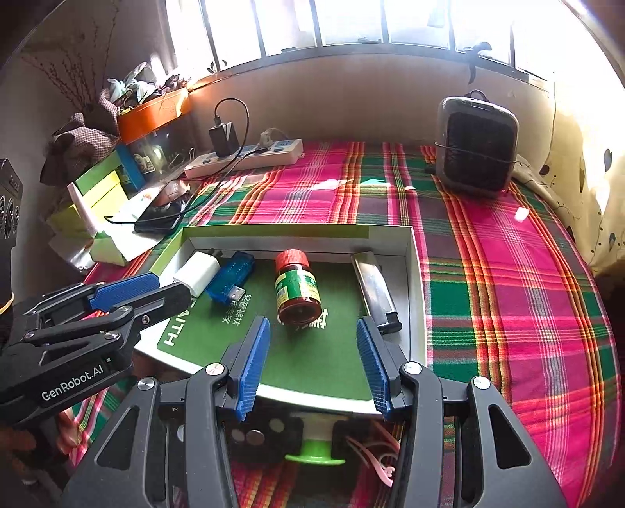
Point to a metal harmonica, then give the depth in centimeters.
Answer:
(373,287), 18.2 centimeters

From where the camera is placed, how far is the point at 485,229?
227 millimetres

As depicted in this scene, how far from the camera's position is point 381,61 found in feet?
1.11

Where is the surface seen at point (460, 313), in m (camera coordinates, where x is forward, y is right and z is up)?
(0.165, 0.122, -0.042)

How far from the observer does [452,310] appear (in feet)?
0.55

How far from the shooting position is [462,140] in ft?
0.77

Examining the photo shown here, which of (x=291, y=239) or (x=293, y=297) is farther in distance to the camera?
(x=291, y=239)

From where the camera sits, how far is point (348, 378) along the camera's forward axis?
0.480ft

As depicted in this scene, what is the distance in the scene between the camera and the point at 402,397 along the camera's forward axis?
6.7 cm

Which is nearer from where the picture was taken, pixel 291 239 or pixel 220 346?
pixel 220 346

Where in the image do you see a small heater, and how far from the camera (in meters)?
(479, 147), 0.225 meters

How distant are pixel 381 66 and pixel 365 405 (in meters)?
0.54

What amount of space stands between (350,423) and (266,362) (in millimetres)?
75

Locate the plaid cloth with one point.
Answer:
(508,274)

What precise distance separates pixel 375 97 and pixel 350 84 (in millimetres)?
59

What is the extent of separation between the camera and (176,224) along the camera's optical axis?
0.31 meters

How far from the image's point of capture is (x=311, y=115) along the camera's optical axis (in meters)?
0.47

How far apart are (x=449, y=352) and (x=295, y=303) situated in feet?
0.39

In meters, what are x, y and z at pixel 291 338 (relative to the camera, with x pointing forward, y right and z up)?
(0.174, -0.015, -0.057)

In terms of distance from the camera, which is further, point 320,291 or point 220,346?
point 320,291

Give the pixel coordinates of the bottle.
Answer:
[298,289]
